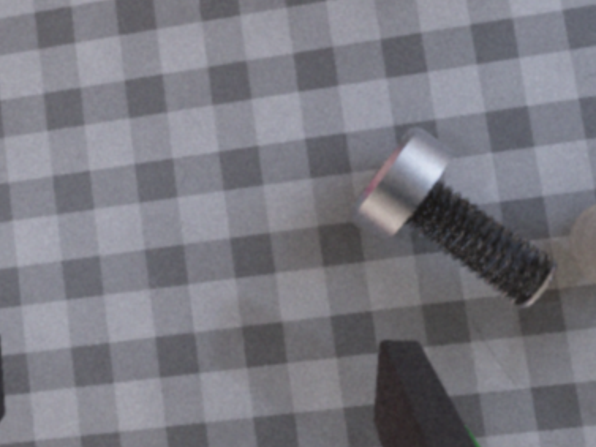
Is the bolt at (449, 220) left or right of the gripper, and by how much? Tell me briefly.

Roughly 6 centimeters right for the bolt at (449, 220).

Is the gripper going to be short of the bolt at (449, 220) even after moving 6.5 centimeters in the direction it points? Reply YES or NO.

NO

